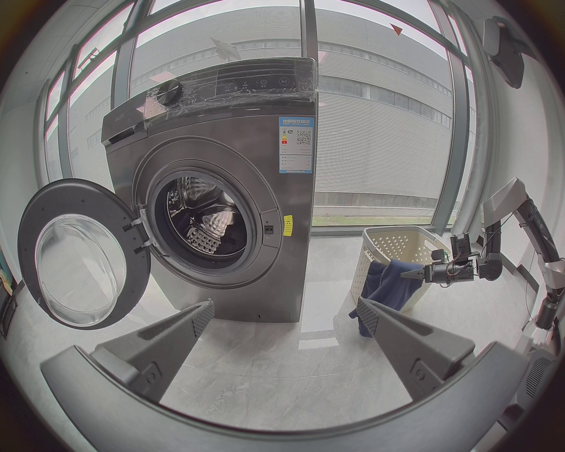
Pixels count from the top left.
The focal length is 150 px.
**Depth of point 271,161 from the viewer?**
~11.5 inches

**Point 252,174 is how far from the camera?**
~12.2 inches

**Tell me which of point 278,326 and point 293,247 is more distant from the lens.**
point 278,326

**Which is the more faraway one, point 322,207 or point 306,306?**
point 322,207

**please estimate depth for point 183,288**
~19.4 inches

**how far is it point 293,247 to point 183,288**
~18.0 inches

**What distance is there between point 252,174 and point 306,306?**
~24.9 inches

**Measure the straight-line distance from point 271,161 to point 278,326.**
~24.7 inches

